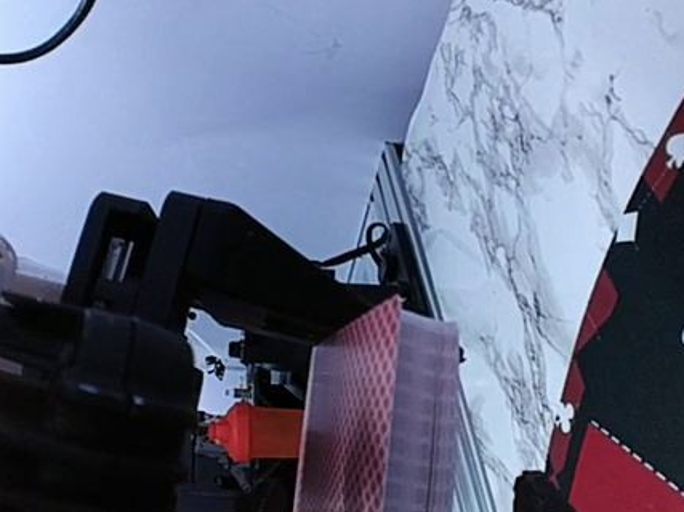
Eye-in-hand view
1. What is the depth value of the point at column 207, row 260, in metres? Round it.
around 0.12 m
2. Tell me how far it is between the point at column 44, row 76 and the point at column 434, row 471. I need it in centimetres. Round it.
around 60 cm
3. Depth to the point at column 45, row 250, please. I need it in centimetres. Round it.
around 73 cm
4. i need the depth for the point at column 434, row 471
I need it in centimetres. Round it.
around 9 cm
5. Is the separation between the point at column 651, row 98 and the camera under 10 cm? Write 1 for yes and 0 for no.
0
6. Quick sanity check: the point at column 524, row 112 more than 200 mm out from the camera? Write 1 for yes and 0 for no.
1
